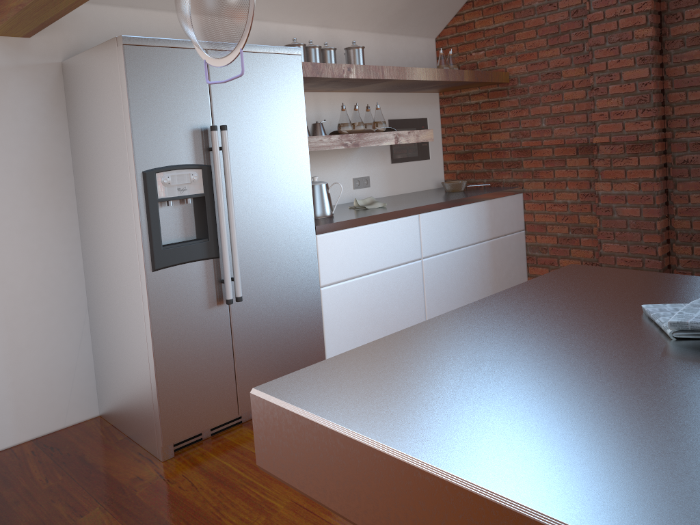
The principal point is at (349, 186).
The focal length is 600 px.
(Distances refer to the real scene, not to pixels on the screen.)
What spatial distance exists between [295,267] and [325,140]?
695 millimetres

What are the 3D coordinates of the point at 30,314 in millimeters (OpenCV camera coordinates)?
(-1501, 601, 2824)

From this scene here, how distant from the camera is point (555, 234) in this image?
4.28m

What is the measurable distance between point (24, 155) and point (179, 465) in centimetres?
157

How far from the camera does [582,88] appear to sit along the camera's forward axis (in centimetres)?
403

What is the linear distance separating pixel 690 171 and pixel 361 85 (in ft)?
6.71

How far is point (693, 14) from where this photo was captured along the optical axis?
137 inches

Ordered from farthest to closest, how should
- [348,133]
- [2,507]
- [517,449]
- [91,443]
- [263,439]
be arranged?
[348,133]
[91,443]
[2,507]
[263,439]
[517,449]

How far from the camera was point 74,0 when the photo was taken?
7.36 ft

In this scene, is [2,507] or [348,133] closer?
[2,507]

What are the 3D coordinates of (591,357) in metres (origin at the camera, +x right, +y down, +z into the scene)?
(0.38, 0.27, 0.95)

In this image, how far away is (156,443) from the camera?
2.55 metres

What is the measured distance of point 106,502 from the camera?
7.40 ft

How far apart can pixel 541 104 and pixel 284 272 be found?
7.72 feet

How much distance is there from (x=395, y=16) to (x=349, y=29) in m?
0.38

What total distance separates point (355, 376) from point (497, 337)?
289 millimetres

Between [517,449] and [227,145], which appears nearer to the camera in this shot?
[517,449]

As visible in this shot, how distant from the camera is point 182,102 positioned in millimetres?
2570

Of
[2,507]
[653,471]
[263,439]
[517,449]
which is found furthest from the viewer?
[2,507]

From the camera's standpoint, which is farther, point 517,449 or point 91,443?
point 91,443

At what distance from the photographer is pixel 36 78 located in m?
2.84

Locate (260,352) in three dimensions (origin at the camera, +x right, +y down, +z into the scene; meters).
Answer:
(-0.42, 0.78, 2.84)

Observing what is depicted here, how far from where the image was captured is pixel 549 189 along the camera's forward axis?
428 centimetres
